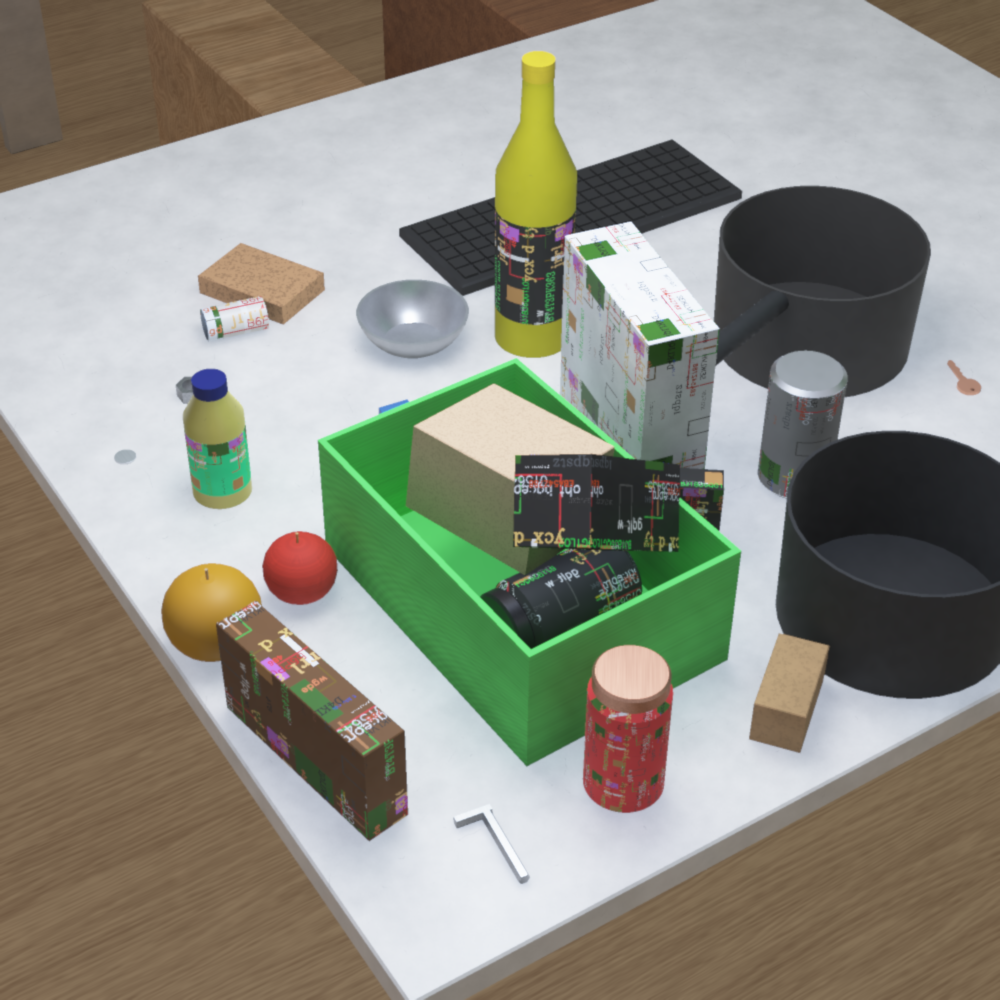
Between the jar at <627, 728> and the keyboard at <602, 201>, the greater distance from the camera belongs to the keyboard.
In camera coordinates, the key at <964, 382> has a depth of 1.76 m.
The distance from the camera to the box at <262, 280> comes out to 1.85 m.
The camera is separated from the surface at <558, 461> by 1.35 m.
